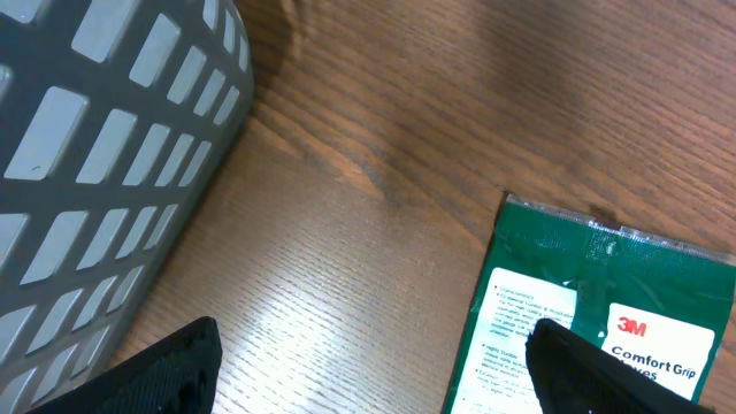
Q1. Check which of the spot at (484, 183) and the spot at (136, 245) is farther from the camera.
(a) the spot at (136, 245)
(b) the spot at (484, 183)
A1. b

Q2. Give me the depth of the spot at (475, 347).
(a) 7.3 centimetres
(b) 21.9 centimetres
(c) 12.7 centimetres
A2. b

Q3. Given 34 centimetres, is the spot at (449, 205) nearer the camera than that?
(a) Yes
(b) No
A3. a

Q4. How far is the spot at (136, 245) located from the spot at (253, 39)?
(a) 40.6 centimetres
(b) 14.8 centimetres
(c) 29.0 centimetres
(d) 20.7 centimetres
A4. b

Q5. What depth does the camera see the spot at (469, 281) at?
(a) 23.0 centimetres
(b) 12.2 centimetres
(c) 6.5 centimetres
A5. a

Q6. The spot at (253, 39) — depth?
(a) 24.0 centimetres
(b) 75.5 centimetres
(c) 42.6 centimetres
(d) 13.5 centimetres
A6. a

